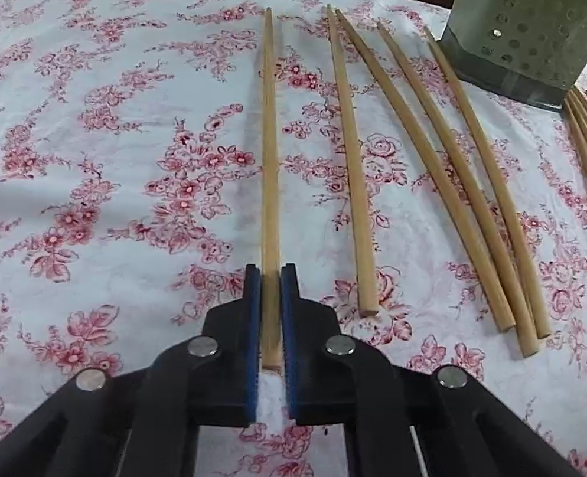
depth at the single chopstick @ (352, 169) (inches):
6.7
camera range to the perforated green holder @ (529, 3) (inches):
6.9
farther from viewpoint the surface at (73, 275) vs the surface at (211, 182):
surface at (211, 182)
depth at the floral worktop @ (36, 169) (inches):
5.7
